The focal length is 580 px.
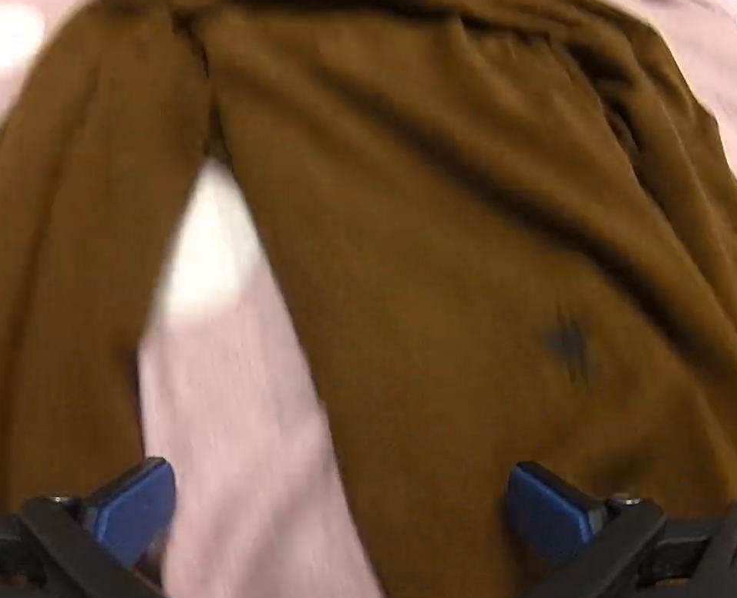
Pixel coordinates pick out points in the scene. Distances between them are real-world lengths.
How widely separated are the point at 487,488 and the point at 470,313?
0.061 metres

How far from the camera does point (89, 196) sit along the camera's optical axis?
20.2cm

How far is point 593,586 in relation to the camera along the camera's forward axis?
0.222 feet

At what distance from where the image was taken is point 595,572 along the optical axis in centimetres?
7.1

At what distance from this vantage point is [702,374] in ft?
0.635

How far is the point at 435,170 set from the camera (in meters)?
0.227

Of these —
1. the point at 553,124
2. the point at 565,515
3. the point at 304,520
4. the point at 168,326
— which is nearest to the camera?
the point at 565,515

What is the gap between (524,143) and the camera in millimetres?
234

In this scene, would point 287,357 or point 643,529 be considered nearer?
point 643,529

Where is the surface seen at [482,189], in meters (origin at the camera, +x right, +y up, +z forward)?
(0.046, 0.044, 0.224)

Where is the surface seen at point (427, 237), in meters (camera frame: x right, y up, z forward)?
(0.022, 0.023, 0.212)

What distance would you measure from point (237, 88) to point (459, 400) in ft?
0.531

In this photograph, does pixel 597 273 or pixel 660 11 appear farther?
pixel 660 11

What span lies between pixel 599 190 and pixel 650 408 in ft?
0.308

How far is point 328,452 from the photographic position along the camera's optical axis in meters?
0.174

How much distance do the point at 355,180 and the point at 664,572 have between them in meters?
0.178

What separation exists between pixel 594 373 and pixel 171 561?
153mm

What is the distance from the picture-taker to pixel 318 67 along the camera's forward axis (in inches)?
9.57

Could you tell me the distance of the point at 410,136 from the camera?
0.232 meters

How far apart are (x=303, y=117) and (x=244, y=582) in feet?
0.587

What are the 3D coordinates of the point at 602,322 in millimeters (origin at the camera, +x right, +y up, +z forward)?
(86, -8, 200)

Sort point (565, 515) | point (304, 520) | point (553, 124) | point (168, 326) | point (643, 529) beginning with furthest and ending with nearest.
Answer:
point (553, 124)
point (168, 326)
point (304, 520)
point (565, 515)
point (643, 529)
